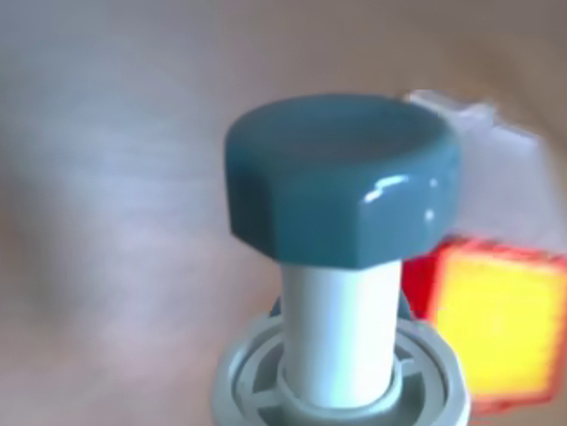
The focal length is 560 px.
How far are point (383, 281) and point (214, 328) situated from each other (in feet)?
0.734

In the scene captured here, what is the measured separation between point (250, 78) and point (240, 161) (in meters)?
0.215

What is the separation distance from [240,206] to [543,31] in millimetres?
380

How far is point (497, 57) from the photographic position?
35.8 centimetres

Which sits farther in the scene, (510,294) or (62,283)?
(510,294)

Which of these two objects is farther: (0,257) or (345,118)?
(0,257)

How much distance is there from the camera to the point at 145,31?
0.807 ft

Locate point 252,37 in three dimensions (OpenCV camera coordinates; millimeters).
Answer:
(-14, -84, 271)

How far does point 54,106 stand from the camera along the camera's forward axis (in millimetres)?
232

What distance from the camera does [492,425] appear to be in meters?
0.409

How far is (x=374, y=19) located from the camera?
1.002 ft

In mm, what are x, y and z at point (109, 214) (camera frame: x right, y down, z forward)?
(-75, 1, 248)

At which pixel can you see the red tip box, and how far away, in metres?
(504, 325), 0.308 metres

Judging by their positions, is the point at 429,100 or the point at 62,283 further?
the point at 429,100

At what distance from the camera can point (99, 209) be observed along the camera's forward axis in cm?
24.5

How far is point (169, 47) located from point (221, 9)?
0.031 metres

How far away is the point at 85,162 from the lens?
0.240 m

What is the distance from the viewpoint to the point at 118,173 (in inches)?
9.76
